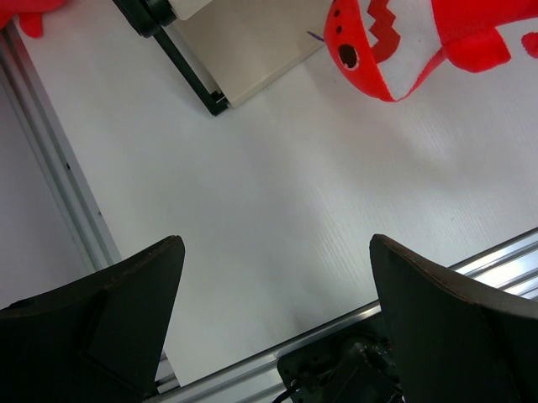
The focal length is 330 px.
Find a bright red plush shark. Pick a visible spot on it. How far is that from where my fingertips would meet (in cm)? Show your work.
Where the fingertips would meet: at (275, 244), depth ≈ 14.9 cm
Bright red plush shark: at (385, 44), depth ≈ 25.0 cm
Forward = object depth − fingertip depth = 25.0 − 14.9 = 10.1 cm
Right of the fingertips ≈ 8.5 cm
Down from the fingertips ≈ -14.1 cm
Total distance = √(forward² + right² + down²) = √(10.1² + 8.5² + (-14.1)²) = 19.3 cm
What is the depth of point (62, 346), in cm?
6.7
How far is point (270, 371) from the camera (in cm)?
41.7
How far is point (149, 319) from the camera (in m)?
0.111
